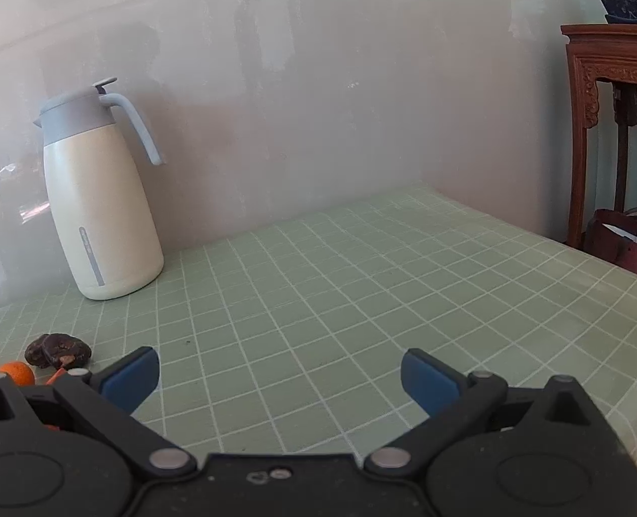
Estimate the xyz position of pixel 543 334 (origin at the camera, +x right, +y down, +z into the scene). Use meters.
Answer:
(0.177, 0.058, 0.252)

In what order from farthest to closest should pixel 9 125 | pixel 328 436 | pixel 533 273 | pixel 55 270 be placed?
pixel 55 270, pixel 9 125, pixel 533 273, pixel 328 436

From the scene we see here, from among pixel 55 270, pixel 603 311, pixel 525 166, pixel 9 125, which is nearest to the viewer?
pixel 603 311

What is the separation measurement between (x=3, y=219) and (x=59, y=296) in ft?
0.544

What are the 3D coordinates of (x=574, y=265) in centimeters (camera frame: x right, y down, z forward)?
(27.3, 0.6, 33.2)

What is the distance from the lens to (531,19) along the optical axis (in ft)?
2.191

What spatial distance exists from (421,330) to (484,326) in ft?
0.171

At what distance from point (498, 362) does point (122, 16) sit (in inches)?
23.96

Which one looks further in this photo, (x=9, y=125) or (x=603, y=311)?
(x=9, y=125)

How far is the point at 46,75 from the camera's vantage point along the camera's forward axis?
1.271 feet

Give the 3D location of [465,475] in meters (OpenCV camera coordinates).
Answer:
(0.025, 0.035, 0.051)

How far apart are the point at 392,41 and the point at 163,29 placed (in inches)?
14.83

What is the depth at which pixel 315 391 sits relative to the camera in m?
0.247

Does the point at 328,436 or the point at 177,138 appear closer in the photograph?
the point at 328,436

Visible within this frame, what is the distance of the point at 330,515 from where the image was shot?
4.4cm

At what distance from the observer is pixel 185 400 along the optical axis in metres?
0.249

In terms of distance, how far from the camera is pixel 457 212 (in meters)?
0.521

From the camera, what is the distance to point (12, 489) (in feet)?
0.113

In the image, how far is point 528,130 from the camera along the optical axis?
29.52 inches

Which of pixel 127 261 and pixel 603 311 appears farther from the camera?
pixel 127 261

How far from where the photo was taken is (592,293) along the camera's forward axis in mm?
282

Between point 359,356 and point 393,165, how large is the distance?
44.7 cm

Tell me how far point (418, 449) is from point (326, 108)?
0.573 meters
